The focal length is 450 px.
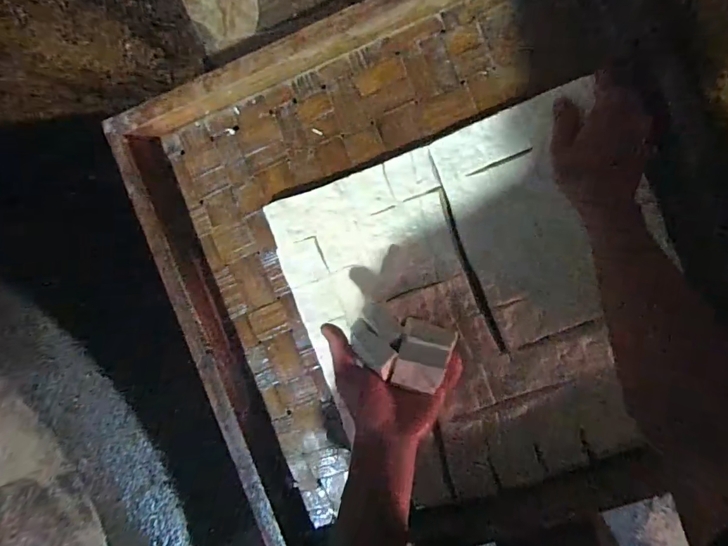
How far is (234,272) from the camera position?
56.5 cm

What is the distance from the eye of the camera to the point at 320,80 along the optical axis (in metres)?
0.531

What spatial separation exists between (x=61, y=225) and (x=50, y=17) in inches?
23.53

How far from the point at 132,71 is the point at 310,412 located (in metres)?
0.814

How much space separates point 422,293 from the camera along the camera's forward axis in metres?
0.513

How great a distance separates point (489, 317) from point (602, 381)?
14.3 centimetres

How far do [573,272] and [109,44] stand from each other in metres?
0.901

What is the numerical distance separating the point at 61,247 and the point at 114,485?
79.0 cm

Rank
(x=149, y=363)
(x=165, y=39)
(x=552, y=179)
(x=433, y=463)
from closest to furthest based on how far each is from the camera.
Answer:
(x=552, y=179), (x=433, y=463), (x=149, y=363), (x=165, y=39)

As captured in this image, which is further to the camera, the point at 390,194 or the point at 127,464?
the point at 127,464

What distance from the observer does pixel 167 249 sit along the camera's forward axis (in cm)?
53.3

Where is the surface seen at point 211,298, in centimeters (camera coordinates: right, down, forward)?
(-18.7, 3.1, 56.6)

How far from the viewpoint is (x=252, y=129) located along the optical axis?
0.547 metres

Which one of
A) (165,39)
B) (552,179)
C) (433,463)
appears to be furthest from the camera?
(165,39)

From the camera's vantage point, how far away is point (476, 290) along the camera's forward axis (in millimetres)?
506

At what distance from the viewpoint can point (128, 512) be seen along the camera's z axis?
64.4cm

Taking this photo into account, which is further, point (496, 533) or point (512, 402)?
point (496, 533)

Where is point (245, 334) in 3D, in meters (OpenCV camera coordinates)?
(-0.146, 0.076, 0.566)

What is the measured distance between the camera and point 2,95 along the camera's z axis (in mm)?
902

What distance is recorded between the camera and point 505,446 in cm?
51.2

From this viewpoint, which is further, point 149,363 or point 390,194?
point 149,363

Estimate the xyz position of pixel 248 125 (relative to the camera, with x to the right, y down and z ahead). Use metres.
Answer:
(-0.139, -0.178, 0.549)

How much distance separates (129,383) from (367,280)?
0.371 m
